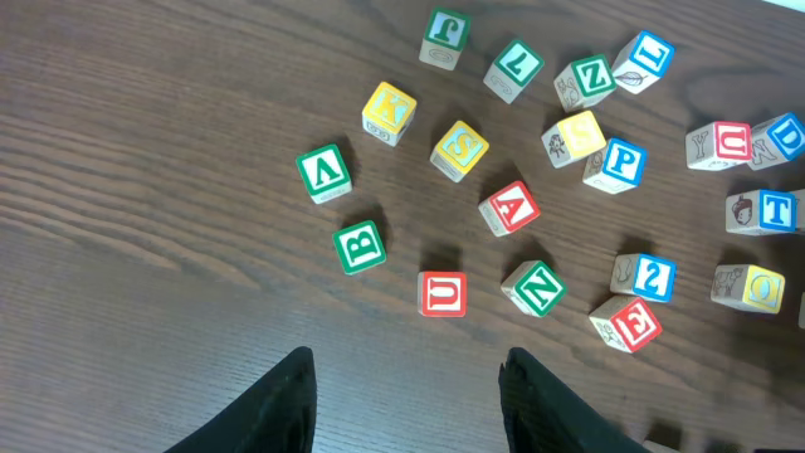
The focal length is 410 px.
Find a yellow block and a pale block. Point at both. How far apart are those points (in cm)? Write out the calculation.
Yellow block: pixel (462, 146), depth ≈ 29.5 cm
Pale block: pixel (644, 58), depth ≈ 31.6 cm
Gap in the image plane ≈ 16.3 cm
Depth gap = 31.6 - 29.5 = 2.1 cm
Distance = √(gap in the image plane² + depth gap²) = √(16.3² + 2.1²) = 16.4 cm
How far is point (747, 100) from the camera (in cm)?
35.4
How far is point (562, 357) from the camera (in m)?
0.31
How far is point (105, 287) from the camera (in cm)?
29.2
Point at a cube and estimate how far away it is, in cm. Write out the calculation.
Pixel: (390, 107)
Opposite edges: (375, 135), (401, 92)
Size in the image = √((401 - 375)² + (135 - 92)²) = 50 px
Physical size ≈ 3.7 cm
Distance from the camera = focal length × physical size / size in the image = 410 × 3.7 / 50 = 30.3 cm
